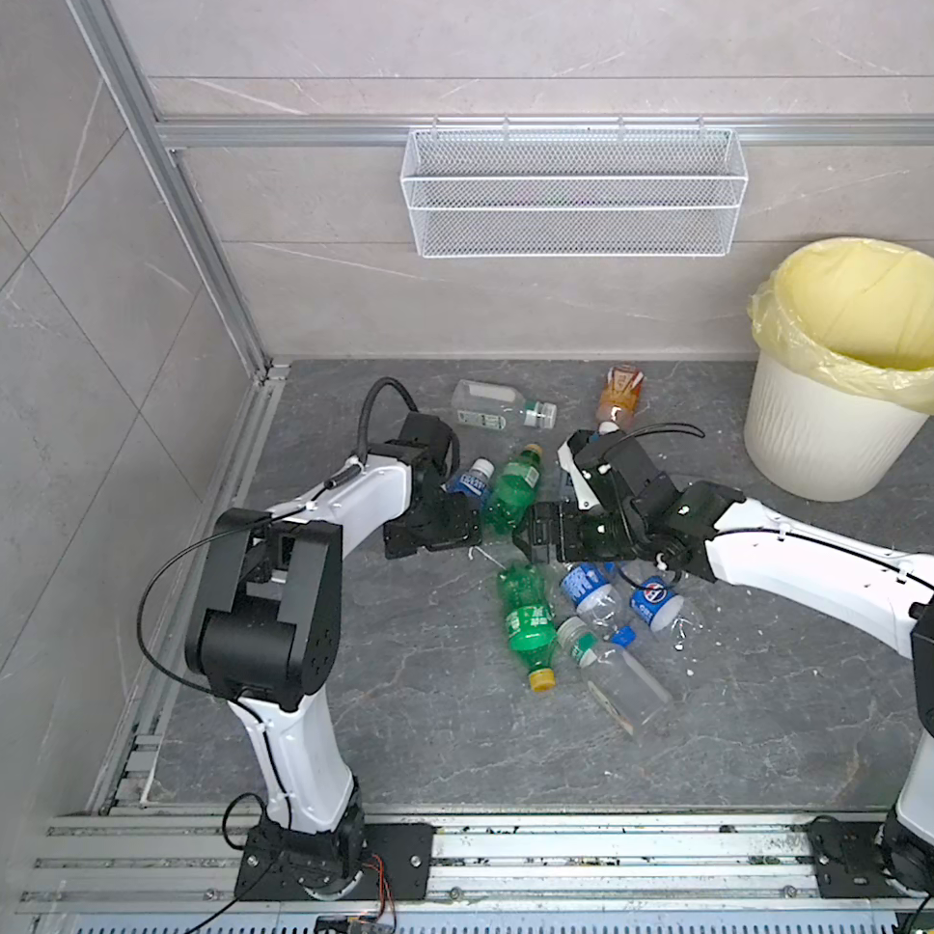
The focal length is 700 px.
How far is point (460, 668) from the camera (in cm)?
89.0
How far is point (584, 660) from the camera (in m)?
0.86
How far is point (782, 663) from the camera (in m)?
0.89
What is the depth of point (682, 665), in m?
0.89
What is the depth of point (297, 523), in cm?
53.9
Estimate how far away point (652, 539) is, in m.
0.64
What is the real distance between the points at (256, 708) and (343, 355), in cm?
81.7
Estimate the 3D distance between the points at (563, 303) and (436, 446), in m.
0.45
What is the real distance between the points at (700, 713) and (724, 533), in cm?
37.0
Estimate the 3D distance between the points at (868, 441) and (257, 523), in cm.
74.5
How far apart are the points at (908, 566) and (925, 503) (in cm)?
62.4
